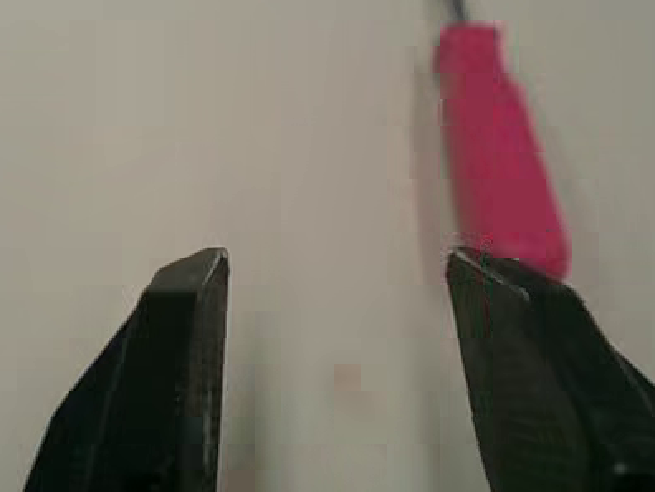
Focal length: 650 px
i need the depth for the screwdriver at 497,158 About 6.2 inches.
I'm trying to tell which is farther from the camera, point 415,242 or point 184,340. Point 415,242.
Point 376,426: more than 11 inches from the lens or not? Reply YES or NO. NO.
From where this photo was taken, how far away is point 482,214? About 5.9 inches.
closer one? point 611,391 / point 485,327 Point 611,391.
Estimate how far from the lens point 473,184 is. About 6.1 inches.
